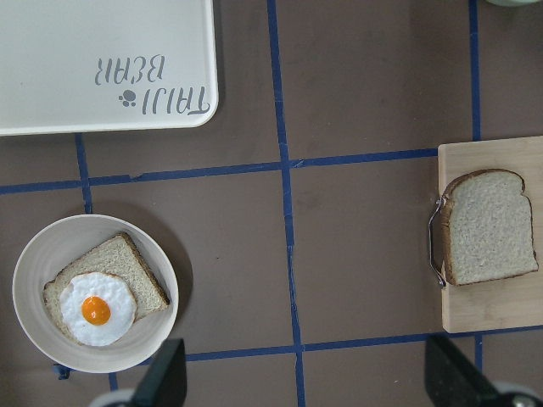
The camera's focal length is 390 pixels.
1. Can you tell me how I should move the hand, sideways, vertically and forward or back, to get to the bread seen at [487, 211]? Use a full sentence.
Relative to the jaws and in their own frame, the bread seen at [487, 211] is 241 millimetres to the right, 20 millimetres up and 307 millimetres forward.
